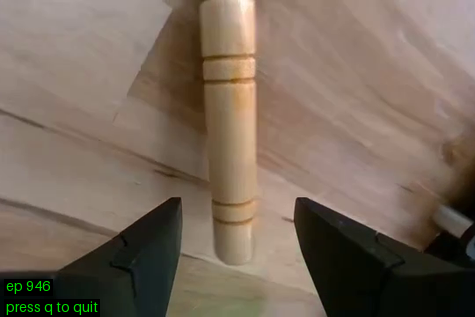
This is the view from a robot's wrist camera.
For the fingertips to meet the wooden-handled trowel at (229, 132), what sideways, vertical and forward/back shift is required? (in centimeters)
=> 0.6 cm left; 3.1 cm up; 0.5 cm back
